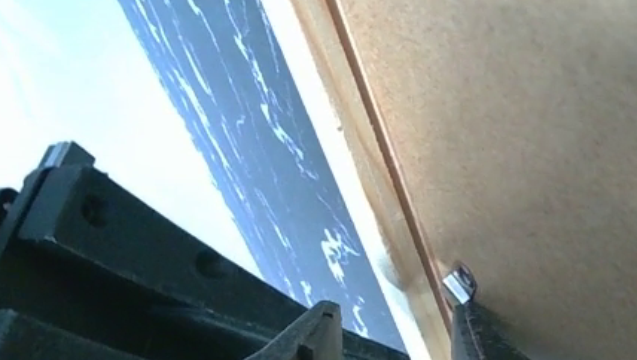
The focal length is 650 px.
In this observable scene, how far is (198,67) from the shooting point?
1.109 feet

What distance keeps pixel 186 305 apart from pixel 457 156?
0.287 ft

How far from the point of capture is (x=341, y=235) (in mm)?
260

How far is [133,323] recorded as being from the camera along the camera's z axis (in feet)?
0.606

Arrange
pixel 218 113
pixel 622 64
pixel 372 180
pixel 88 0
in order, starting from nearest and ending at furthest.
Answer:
pixel 622 64, pixel 372 180, pixel 218 113, pixel 88 0

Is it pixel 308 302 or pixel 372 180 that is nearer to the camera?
pixel 372 180

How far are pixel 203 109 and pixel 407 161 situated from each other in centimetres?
26.2

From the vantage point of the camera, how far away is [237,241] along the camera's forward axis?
1.891 feet

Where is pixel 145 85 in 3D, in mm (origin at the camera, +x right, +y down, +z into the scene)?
(-127, -70, 522)

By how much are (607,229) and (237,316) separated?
0.356 feet

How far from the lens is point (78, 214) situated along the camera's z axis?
165 millimetres

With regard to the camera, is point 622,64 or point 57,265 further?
point 57,265

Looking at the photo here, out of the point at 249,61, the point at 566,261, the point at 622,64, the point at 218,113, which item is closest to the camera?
the point at 622,64

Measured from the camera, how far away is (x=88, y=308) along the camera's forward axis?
177 millimetres

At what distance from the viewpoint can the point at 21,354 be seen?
0.488 ft

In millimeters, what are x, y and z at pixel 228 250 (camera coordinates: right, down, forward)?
(-76, 62, 578)

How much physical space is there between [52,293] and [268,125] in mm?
123

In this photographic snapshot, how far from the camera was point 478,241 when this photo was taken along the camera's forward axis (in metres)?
0.134

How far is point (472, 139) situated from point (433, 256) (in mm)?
45

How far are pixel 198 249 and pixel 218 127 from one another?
208 mm

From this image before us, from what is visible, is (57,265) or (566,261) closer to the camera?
(566,261)

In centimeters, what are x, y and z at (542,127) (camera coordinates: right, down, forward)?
(3.6, -0.9, 10.0)

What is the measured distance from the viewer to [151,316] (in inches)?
7.40
